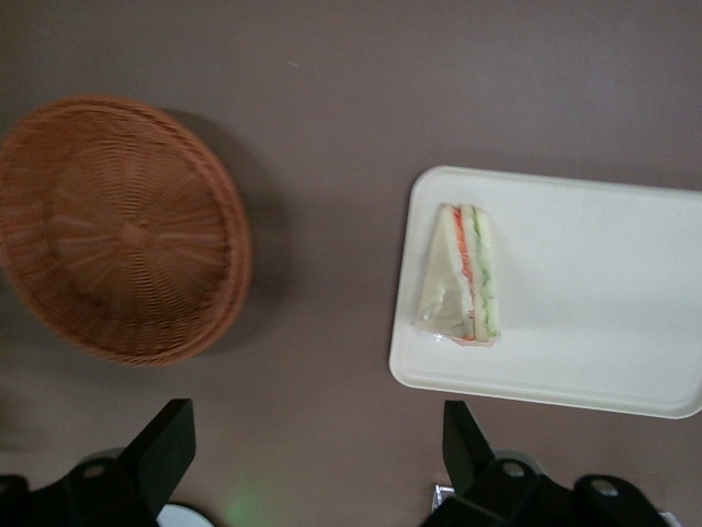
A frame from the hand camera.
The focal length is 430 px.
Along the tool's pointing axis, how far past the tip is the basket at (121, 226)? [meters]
0.335 meters

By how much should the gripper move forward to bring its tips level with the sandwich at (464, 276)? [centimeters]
30.0 centimeters

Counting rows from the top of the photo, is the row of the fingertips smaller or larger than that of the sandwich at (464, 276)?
larger

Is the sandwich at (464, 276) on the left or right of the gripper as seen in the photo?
right

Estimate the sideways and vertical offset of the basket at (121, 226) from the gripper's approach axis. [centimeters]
left: 25.3 centimeters, up: 4.7 centimeters

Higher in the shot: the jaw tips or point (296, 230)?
point (296, 230)

